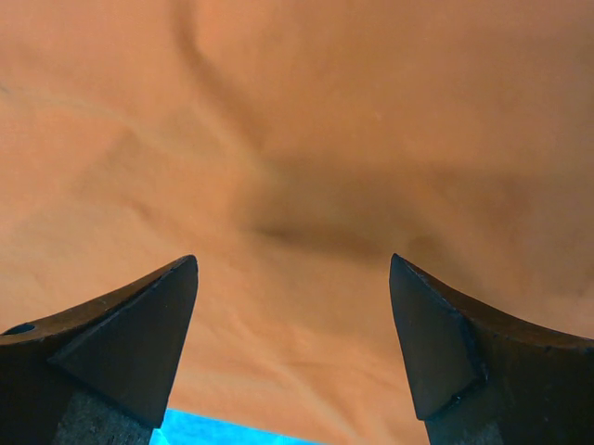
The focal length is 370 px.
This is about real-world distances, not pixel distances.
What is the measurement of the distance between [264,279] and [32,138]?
0.135 metres

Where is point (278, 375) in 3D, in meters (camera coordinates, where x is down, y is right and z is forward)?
(0.093, -0.015, 0.216)

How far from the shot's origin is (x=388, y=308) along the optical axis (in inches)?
7.04

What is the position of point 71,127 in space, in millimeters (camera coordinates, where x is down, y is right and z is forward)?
(-44, -110, 171)

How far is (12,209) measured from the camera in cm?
20.3

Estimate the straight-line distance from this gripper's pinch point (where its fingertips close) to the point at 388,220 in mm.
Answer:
47

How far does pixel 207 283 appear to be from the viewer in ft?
0.643

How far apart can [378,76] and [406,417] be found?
0.186 meters

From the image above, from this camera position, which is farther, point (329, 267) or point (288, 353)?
point (288, 353)

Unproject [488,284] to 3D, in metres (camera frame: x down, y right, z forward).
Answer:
(0.029, 0.082, 0.162)

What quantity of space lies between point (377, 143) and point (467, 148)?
3.4 centimetres

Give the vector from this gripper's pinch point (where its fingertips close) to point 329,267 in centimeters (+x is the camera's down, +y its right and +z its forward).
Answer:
(0.4, 1.7, 2.6)

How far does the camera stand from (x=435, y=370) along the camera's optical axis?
9.5cm

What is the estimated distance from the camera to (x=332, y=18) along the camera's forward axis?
0.426ft

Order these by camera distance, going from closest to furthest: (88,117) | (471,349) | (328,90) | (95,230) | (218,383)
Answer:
1. (471,349)
2. (328,90)
3. (88,117)
4. (95,230)
5. (218,383)

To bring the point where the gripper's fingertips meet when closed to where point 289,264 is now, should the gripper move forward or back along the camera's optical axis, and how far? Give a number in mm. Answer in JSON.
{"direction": "forward", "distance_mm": 30}

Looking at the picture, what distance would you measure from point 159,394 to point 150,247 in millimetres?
98

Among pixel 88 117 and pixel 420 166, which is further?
pixel 88 117

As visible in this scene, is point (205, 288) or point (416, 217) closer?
point (416, 217)

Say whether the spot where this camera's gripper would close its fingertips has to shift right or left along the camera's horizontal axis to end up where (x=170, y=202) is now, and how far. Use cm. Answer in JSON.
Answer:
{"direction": "left", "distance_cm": 6.0}

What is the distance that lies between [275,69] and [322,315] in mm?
120

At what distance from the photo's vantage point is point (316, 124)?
0.147 m

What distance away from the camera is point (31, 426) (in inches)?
2.51

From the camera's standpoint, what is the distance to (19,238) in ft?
0.694

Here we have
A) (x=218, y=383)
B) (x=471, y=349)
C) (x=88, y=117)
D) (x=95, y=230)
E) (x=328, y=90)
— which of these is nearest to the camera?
(x=471, y=349)

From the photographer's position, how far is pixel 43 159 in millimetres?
183

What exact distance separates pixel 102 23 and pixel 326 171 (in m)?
0.110
